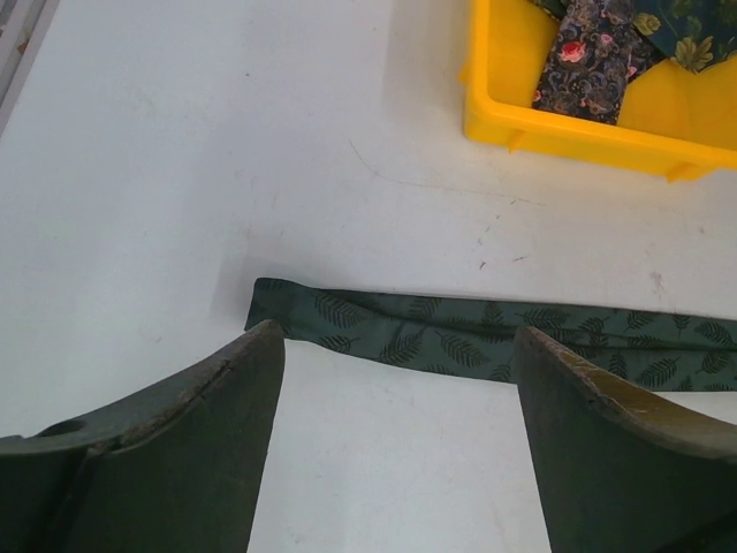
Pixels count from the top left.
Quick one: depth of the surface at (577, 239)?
39.2cm
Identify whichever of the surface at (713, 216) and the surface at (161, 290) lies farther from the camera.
the surface at (713, 216)
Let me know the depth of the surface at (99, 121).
36.0cm
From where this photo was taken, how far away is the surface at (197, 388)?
9.6cm
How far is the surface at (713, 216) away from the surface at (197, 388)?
47.5cm
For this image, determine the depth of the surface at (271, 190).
36.5cm
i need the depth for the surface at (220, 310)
33.8cm
